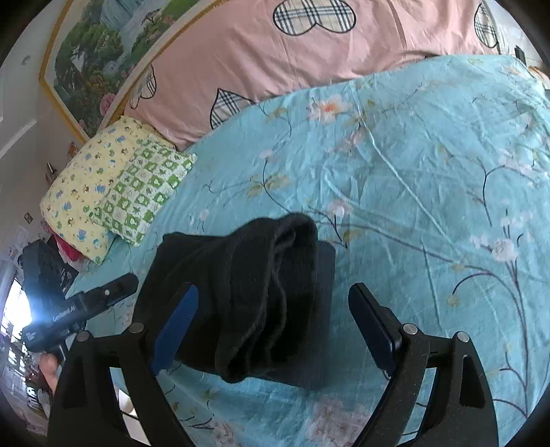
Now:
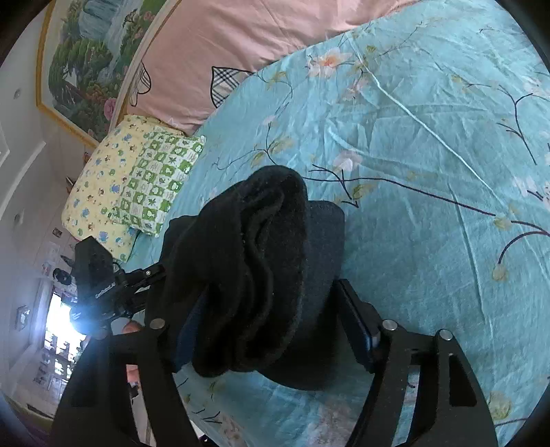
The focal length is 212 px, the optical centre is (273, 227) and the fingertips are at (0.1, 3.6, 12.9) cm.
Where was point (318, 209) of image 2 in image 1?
[322, 248]
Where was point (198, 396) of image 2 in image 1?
[189, 403]
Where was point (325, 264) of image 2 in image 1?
[323, 291]
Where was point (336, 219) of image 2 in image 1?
[331, 256]
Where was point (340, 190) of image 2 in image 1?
[332, 232]
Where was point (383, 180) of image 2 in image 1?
[369, 229]
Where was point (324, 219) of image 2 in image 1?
[324, 256]
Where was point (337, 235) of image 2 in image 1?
[331, 268]
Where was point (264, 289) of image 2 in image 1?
[279, 308]
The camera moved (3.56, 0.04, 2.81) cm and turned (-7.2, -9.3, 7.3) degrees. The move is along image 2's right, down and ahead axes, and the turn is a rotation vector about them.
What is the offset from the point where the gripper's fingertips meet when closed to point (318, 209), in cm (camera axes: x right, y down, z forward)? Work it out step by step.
Same point in image 1: (322, 248)
Lens distortion: small
Without the rotation = (322, 248) rotated by (7.2, 9.3, -7.3) degrees = (360, 213)
Disparity in x = 360 - 318 = 42 px
Pixels from centre = 360 - 273 = 87 px
Depth = (focal length · move right - pixels from centre · move ahead) / disparity = (212 · 3.56 - 87 · 2.81) / 42 = (754.72 - 244.47) / 42 = 510.25 / 42 = 12.1 cm
Right of the camera = (x - centre x) · depth / focal length = (318 - 273) · 12.1 / 212 = 2.6 cm
Down from the camera = (y - centre y) · depth / focal length = (209 - 227) · 12.1 / 212 = -1.0 cm
Offset = (right, down, depth) - fingertips = (2.6, -1.0, 12.1) - (0.1, 3.6, 12.9) = (2.5, -4.6, -0.8) cm
Is that point where the fingertips would close? no
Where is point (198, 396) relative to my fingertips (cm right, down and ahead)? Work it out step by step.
Same point in image 1: (189, 403)
Lens distortion: significant, but it mostly cancels in the depth
Without the rotation = (189, 403) rotated by (7.2, 9.3, -7.3) degrees = (250, 362)
Disparity in x = 250 - 198 = 52 px
Pixels from centre = 250 - 273 = -23 px
Depth = (focal length · move right - pixels from centre · move ahead) / disparity = (212 · 3.56 - (-23) · 2.81) / 52 = (754.72 - (-64.63)) / 52 = 819.35 / 52 = 15.8 cm
Right of the camera ≈ -7.8 cm
Down from the camera ≈ 17.7 cm
Offset = (right, down, depth) - fingertips = (-7.8, 17.7, 15.8) - (0.1, 3.6, 12.9) = (-7.9, 14.1, 2.9) cm
Is that point where the fingertips would close? no
